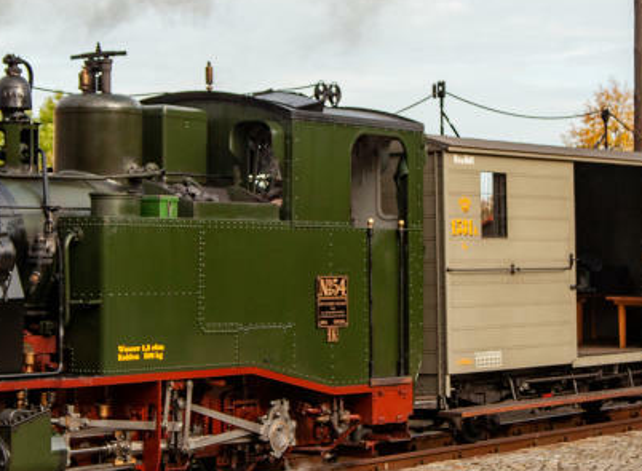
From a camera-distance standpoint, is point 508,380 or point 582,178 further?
point 582,178

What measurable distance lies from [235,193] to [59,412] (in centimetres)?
250

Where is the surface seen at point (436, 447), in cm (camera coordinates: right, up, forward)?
(111, -204, 1334)

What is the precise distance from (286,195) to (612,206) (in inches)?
266

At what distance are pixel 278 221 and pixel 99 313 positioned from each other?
196 centimetres

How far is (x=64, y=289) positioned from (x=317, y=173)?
2.61 metres

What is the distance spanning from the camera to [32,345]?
31.6ft

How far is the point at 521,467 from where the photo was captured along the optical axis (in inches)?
476

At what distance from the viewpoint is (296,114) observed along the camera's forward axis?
10858 millimetres

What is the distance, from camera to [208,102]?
1147 centimetres

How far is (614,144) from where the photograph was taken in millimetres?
44573

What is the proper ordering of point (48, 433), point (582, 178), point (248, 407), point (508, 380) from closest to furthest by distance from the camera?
point (48, 433)
point (248, 407)
point (508, 380)
point (582, 178)

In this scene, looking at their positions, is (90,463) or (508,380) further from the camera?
(508,380)

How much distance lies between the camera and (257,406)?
1112 centimetres

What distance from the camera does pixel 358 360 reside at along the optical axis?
11709 mm

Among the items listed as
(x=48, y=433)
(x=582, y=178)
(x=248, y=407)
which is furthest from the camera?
(x=582, y=178)

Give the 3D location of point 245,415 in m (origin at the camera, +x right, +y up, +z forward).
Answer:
(-0.61, -1.44, 11.02)

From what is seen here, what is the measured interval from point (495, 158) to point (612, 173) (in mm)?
3469

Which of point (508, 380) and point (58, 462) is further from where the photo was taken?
point (508, 380)

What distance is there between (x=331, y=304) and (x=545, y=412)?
18.6 ft

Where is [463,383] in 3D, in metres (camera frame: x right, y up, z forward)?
(1.39, -1.44, 13.47)

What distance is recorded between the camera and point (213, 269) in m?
10.3

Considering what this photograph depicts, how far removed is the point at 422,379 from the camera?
13.0m
